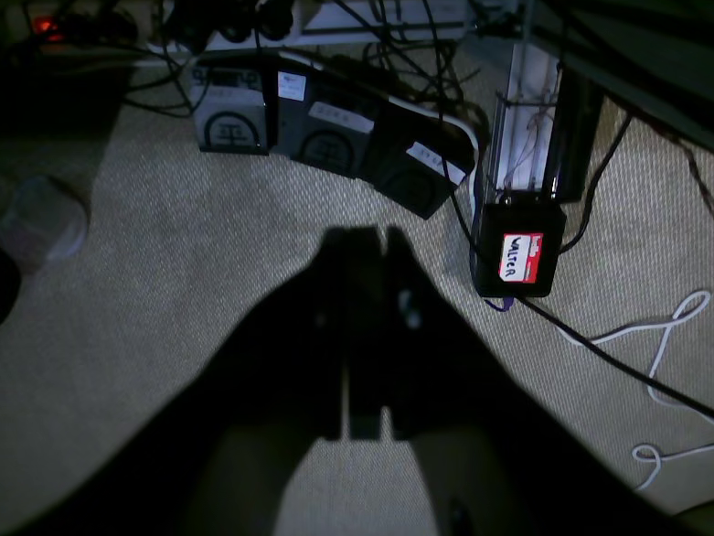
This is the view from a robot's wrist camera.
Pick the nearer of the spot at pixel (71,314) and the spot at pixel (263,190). the spot at pixel (263,190)
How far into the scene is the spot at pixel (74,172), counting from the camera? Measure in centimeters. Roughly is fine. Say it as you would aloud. seventy-two centimetres
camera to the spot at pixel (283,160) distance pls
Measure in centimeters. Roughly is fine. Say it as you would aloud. sixty-nine centimetres
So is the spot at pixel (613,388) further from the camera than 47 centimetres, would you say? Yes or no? yes
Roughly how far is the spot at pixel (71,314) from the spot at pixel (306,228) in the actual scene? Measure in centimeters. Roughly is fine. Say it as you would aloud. forty-five centimetres
